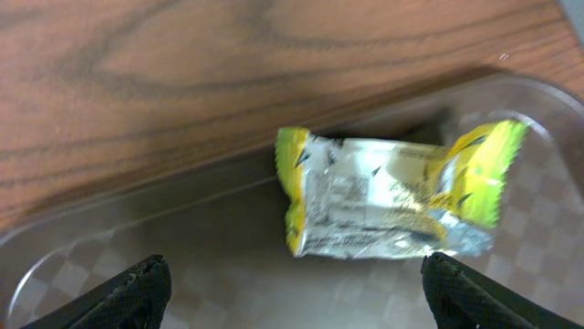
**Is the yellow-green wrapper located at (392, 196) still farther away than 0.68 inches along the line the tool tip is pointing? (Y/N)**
Y

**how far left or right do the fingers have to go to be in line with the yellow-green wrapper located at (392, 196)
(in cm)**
Should be 4.5 centimeters to the right.

